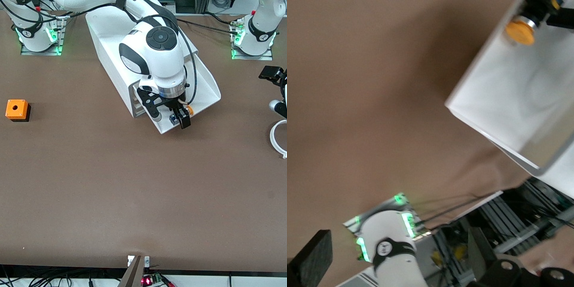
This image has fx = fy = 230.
Which one, up or down in the camera frame, makes the tool point straight at the drawer at (534, 89)? Reply in plain English.
Answer:
Move up in the image.
Measured only along the gripper's pointing direction, how far away from the fingertips is the drawer at (534, 89)? Reply in plain English.
Answer:
It's 27.8 cm.
The drawer at (534, 89), relative to the gripper: left side or right side? Reply in plain English.
Answer:
Hmm, right.
